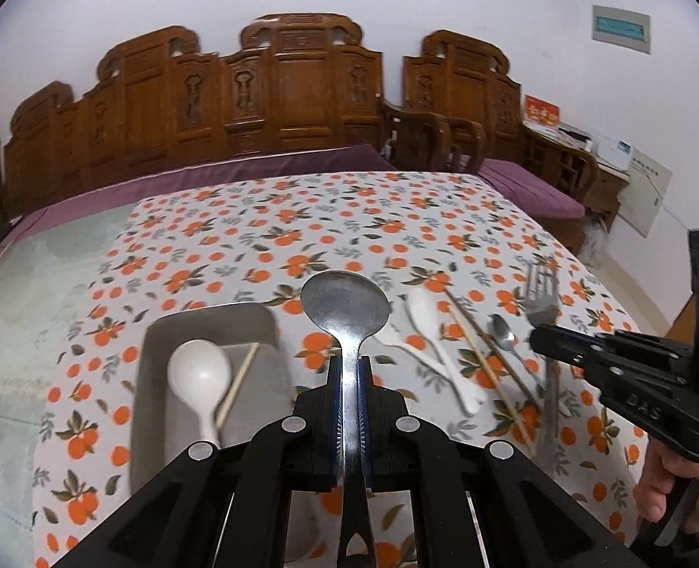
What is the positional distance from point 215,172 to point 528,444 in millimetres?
1142

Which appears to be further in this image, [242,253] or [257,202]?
[257,202]

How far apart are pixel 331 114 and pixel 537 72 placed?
1246 millimetres

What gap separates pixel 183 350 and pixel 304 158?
97.7cm

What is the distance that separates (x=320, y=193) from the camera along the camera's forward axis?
1.841 feet

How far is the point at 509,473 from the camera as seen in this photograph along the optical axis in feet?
0.18

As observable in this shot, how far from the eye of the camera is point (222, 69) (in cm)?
93.5

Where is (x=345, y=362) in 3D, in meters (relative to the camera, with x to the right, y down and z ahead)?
(-0.001, 0.032, 0.119)

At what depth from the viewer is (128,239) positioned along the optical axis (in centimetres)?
42.8

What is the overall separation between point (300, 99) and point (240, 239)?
3.125 feet

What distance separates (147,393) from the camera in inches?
7.53

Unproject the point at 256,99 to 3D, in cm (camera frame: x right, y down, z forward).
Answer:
(-38.3, -76.4, 103.1)

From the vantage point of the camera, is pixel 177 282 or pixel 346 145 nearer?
pixel 177 282

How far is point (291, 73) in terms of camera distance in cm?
101.5

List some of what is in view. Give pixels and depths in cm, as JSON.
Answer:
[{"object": "metal fork", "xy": [542, 295], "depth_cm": 17.0}, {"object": "white soup spoon", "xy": [427, 320], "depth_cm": 32.0}, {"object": "large metal spoon", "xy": [346, 306], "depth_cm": 14.4}, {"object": "white plastic spoon", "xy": [199, 374], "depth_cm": 22.3}, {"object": "small metal spoon", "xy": [501, 330], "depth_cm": 29.7}, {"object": "grey tray", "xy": [155, 349], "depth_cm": 22.3}]

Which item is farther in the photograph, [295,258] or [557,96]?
[557,96]

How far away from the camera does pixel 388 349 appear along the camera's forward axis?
29.0 centimetres

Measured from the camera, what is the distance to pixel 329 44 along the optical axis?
980mm
